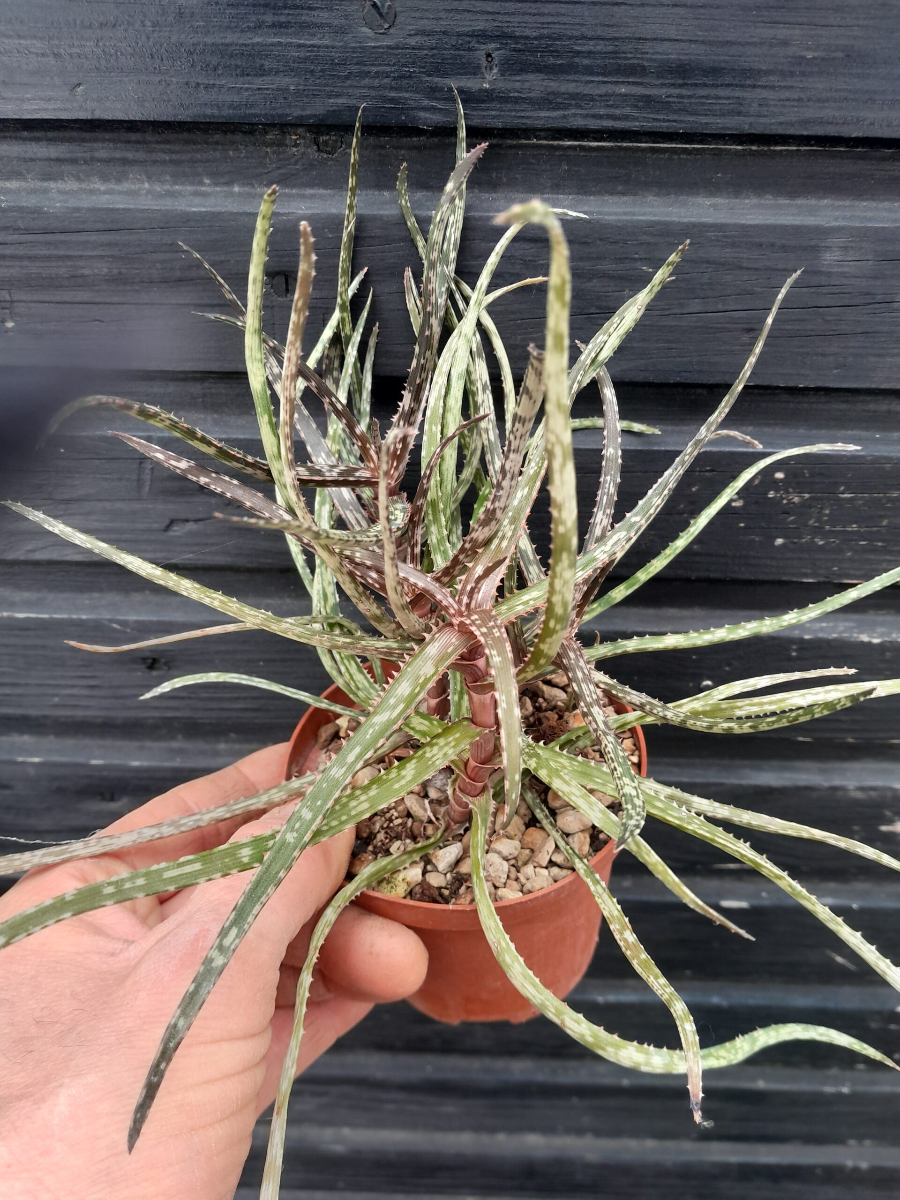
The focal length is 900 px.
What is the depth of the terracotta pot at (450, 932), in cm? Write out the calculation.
Opposite edges: (285, 774), (601, 921)
Real size ≈ 9.5 cm
Apparent size = √((601 - 285)² + (921 - 774)²) = 349 px
Depth = focal length · real size / apparent size = 900 · 9.5 / 349 = 24.5 cm
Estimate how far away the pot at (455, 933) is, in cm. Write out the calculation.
Opposite edges: (286, 774), (601, 920)
Real size ≈ 9.5 cm
Apparent size = √((601 - 286)² + (920 - 774)²) = 347 px
Depth = focal length · real size / apparent size = 900 · 9.5 / 347 = 24.6 cm
